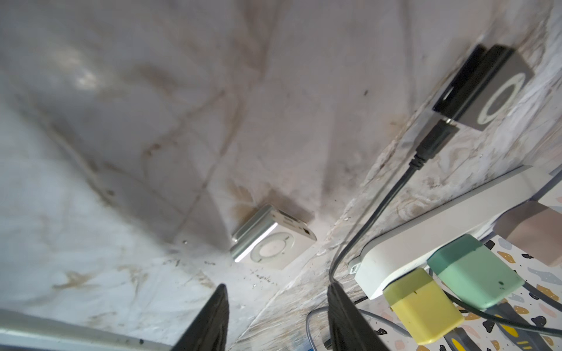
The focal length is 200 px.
1. Please say distance from gripper finger tip until the yellow charger at 430,316. A rough figure will do.
Approximately 17 centimetres
2. Determine the axial distance between the fingertips and the green charger at 481,279. A rough figure will do.
Approximately 5 centimetres
3. How far does the green charger at 481,279 sit to either side of the jaws? A rough figure will do.
17 centimetres right
